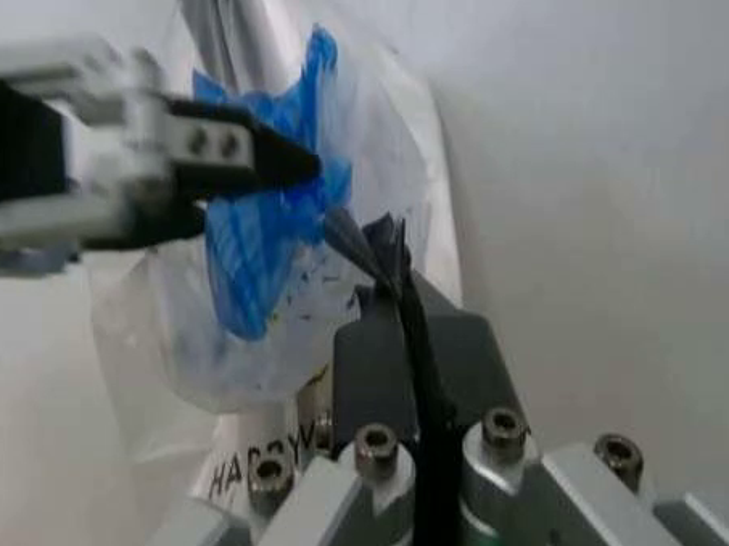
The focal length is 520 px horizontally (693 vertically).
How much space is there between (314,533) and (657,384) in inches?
15.78

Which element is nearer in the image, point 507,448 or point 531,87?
point 507,448

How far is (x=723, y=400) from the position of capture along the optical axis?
0.394 metres

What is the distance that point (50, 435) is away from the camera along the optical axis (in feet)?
1.559

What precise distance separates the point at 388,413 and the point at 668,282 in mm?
350

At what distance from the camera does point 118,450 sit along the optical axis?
1.509ft

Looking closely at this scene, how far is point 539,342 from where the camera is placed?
1.323ft

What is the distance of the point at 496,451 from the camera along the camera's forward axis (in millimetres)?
89

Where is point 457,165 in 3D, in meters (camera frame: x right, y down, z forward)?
(0.068, -0.059, 0.389)

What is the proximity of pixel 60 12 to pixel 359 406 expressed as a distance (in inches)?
15.80

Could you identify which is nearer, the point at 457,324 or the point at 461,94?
the point at 457,324

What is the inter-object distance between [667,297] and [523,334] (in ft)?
0.329

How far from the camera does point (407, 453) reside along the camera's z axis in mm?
91

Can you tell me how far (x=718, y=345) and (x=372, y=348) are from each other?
1.212 ft

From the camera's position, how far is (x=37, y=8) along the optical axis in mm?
391

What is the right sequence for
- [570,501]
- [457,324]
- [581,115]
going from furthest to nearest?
[581,115] → [457,324] → [570,501]

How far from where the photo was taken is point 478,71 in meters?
0.374

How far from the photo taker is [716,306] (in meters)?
0.378

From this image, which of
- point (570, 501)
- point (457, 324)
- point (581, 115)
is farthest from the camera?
point (581, 115)

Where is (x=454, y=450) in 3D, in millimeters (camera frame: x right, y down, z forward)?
(17, 25, 97)

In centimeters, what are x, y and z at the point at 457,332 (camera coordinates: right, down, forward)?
(2.1, 1.0, 11.8)

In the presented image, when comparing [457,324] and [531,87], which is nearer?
[457,324]
